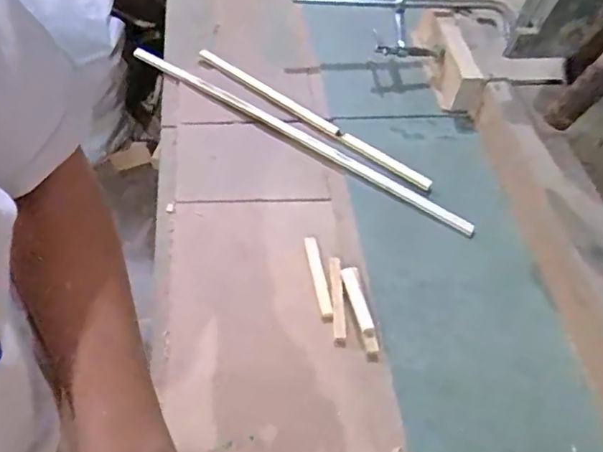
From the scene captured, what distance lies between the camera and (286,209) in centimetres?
71.5

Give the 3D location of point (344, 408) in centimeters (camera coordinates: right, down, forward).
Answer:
(4.2, 18.4, 56.1)

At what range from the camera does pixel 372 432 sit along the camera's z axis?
21.84 inches

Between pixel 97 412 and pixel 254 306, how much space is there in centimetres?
29.0

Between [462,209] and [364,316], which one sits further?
[462,209]

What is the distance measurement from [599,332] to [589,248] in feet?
0.318

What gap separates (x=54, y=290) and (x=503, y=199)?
551 mm

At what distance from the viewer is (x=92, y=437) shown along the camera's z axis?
34.9 centimetres

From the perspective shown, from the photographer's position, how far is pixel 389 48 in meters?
0.867

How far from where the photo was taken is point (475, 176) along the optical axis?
745mm

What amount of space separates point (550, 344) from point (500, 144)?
0.983ft

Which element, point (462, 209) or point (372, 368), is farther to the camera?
point (462, 209)

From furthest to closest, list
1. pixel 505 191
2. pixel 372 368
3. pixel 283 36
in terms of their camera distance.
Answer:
1. pixel 283 36
2. pixel 505 191
3. pixel 372 368

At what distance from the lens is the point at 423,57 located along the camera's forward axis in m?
0.888

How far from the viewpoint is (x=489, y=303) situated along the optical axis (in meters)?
0.627

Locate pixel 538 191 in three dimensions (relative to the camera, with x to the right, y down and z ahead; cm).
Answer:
(28.6, -4.2, 70.9)

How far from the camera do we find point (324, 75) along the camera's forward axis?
2.909 ft

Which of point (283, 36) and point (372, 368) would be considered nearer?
point (372, 368)

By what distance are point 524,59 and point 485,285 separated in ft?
1.077

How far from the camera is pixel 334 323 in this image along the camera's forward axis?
62.7cm

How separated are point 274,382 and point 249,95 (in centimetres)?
46.0

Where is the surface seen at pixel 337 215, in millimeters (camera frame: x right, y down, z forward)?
(44, -13, 713)

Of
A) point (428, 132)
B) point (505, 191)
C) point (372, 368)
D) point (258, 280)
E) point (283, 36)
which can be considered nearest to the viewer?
point (372, 368)
